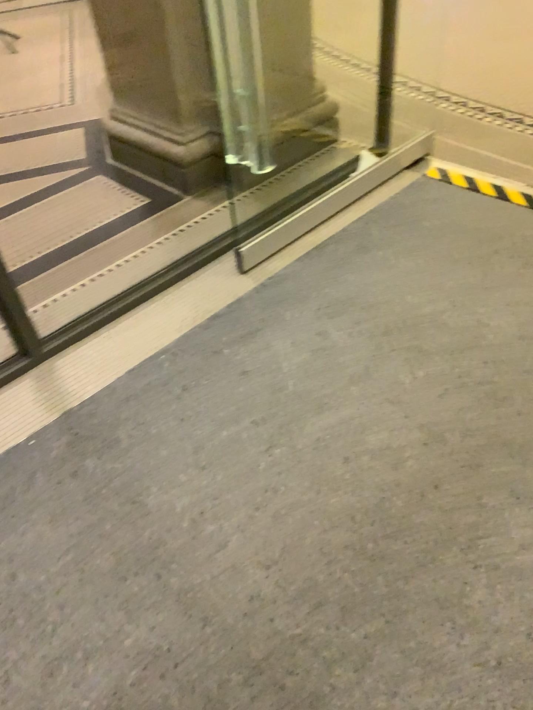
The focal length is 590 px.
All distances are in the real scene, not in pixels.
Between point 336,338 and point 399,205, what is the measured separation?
3.13ft

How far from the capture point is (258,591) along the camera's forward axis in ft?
4.52

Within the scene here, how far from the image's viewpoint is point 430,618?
130cm

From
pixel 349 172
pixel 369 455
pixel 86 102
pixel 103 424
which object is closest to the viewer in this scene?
pixel 369 455

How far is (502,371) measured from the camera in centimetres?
182

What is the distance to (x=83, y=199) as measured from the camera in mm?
2906

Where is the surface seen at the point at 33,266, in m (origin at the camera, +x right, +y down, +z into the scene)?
(-0.98, -0.34, 2.49)

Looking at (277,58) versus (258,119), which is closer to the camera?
(258,119)

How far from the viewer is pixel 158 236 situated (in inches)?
105

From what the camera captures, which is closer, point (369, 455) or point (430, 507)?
point (430, 507)

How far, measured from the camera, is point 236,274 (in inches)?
92.1

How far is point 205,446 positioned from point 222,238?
1.14 meters

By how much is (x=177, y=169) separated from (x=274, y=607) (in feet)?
6.91

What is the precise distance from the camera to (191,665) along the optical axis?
1267 mm

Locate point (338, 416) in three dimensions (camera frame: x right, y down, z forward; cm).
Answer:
(22, 20, 175)

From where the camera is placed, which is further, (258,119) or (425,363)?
(258,119)

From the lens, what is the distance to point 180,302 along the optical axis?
2.24 m

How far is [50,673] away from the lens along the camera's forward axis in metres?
1.28

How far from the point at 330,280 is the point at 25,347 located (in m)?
1.14

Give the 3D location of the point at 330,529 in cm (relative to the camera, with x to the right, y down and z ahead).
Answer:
(16, 46, 148)

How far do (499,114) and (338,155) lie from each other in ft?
3.39

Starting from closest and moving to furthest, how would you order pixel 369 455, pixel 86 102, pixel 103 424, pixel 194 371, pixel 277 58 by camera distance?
pixel 369 455
pixel 103 424
pixel 194 371
pixel 86 102
pixel 277 58

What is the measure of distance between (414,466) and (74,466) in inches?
37.8
